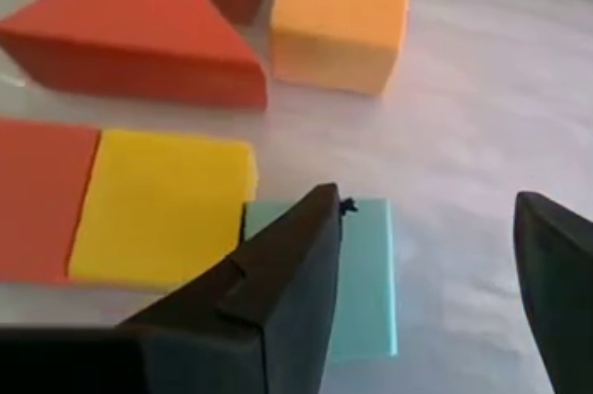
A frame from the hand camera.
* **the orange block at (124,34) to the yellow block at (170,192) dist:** 3.6 cm
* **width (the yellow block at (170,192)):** 3.0 cm
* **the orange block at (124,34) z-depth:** 11.7 cm
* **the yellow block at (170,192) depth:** 11.0 cm
